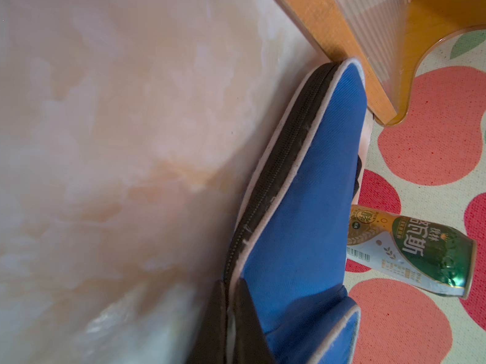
Give me the range from the camera to the green can seen at 409,248. [inches] Answer: 8.8
Can you see whether the spot at 177,81 or the spot at 340,252 is farther from the camera? Answer: spot at 340,252
Which sits further from the lens, the spot at 53,149 or the spot at 141,244? Answer: spot at 141,244
How far off is the spot at 160,21 from whoever took this picture? [inches] Answer: 3.3
How far apart are the green can seen at 409,248 and the spot at 160,21 in real space, point to point? [inches] Answer: 10.9
The spot at 231,300 or the spot at 332,118, which one's closer? Answer: spot at 231,300
